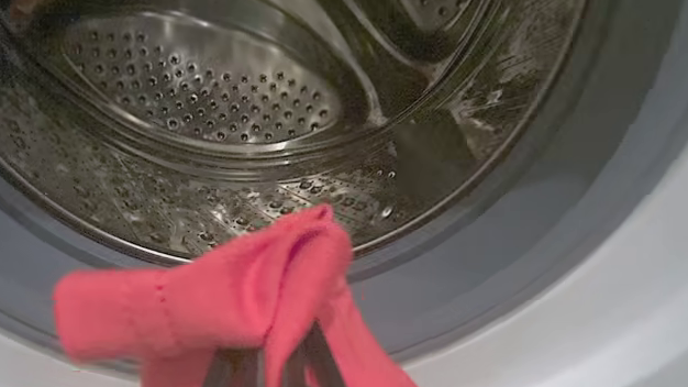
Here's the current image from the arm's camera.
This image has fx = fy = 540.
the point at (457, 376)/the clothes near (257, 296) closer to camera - The clothes near (257, 296)
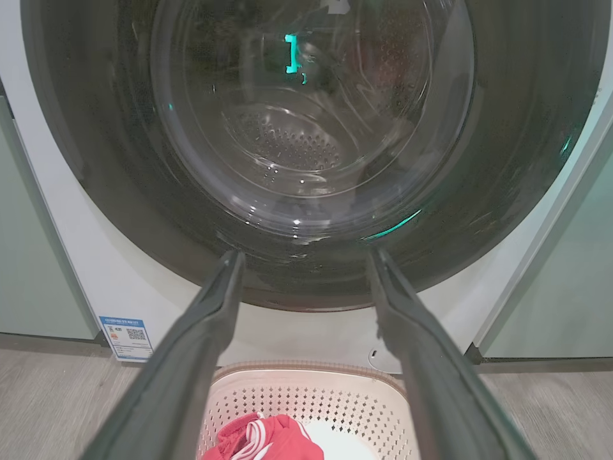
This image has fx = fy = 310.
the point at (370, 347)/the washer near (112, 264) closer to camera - The washer near (112, 264)
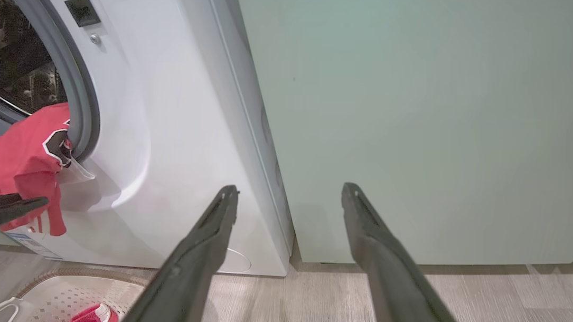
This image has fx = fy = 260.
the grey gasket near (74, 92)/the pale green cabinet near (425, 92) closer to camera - The pale green cabinet
